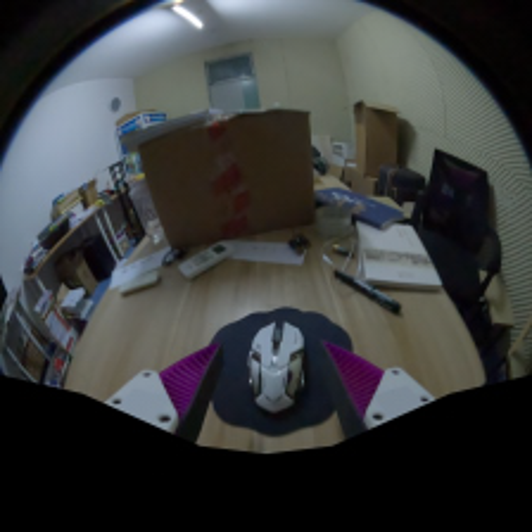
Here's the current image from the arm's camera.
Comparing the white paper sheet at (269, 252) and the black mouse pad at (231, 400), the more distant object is the white paper sheet.
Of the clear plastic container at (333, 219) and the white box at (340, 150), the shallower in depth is the clear plastic container.
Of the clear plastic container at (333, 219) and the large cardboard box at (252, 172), the large cardboard box is taller.
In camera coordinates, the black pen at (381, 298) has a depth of 12.1 inches.
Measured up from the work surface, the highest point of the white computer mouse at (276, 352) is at 1.9 inches.
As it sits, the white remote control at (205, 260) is 0.6 inches tall.
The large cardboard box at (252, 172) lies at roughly 17.8 inches from the camera.
